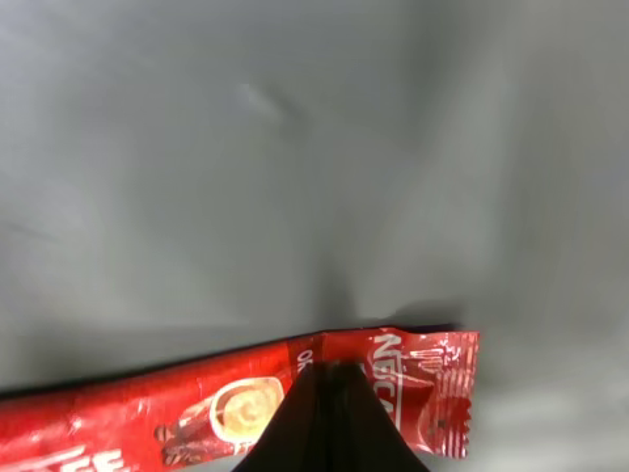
Q: I need to know: is the surface at (249, 231) nearer the camera than the surface at (595, 425) is?
A: yes
Q: I need to know: is the surface at (144, 437) nearer the camera than the surface at (332, 172) is?
A: no
Q: Distance from the red sachet at pixel (150, 417) to the surface at (578, 211)? Round it.
A: ~10 cm
Q: How far does the red sachet at pixel (150, 417) lie from the point of view of this shot? Round it.
A: ~9 cm
Q: How far into the scene is the surface at (198, 391), counting from the camera? Round it.
A: ~9 cm
Q: Work out how far the surface at (557, 349) is from the camera's viewpoint. Round it.
A: ~10 cm
Q: Can you tell how far the surface at (578, 211) is from the camera? Round it.
A: ~8 cm
Q: How far is the surface at (557, 349) to the surface at (249, 231)? Round it.
A: ~8 cm
